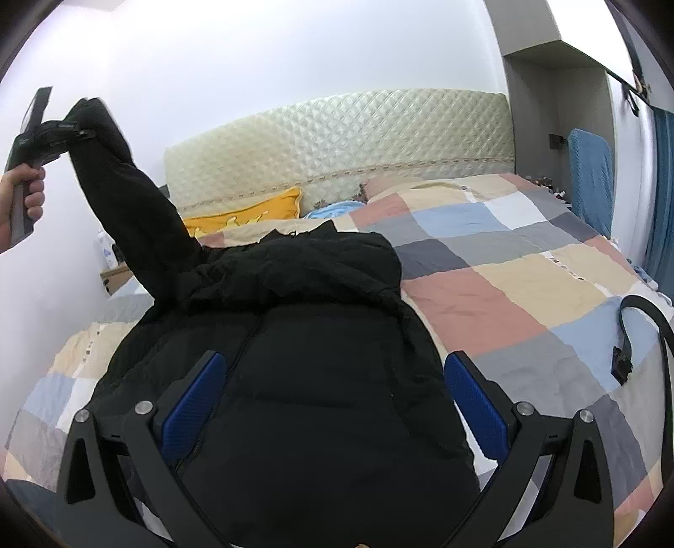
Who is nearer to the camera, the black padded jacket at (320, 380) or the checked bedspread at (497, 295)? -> The black padded jacket
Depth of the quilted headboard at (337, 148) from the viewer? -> 1.015m
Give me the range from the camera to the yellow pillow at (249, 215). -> 0.954m
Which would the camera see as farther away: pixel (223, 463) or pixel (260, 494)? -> Pixel (223, 463)
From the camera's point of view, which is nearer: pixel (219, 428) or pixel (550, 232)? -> Pixel (219, 428)
